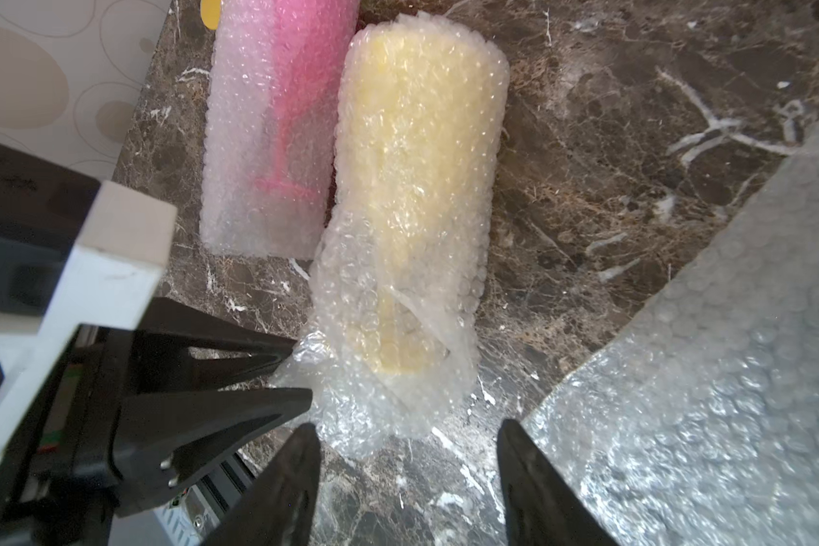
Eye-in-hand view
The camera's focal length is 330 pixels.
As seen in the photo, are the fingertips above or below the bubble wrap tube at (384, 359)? below
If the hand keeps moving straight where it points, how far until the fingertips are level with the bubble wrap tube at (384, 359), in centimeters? roughly 6.9 cm
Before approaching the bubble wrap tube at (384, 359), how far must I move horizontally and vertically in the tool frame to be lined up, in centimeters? left: 1.3 cm / down: 3.6 cm
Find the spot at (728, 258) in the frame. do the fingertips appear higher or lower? lower
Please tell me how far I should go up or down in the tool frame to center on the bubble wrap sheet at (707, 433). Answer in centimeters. down: 6.3 cm
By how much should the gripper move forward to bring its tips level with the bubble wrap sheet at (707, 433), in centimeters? roughly 4.9 cm
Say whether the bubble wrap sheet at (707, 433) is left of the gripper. no
